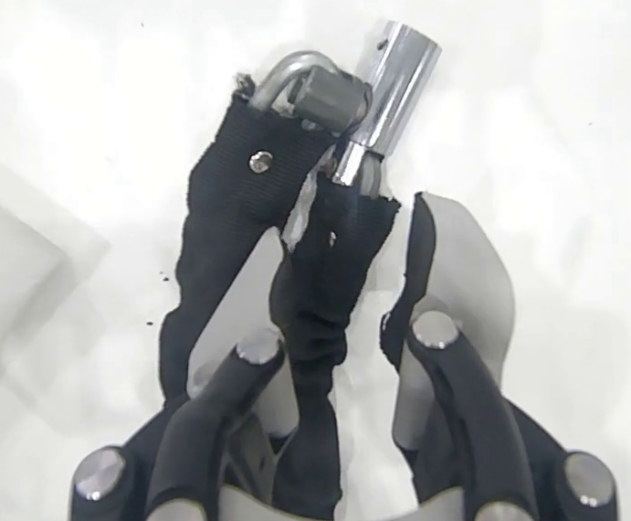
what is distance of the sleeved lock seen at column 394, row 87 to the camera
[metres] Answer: About 0.123 m from the camera.
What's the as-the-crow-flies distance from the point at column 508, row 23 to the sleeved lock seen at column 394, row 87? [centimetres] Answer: Roughly 4.6 cm in a straight line.
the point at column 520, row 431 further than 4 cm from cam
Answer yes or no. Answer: yes
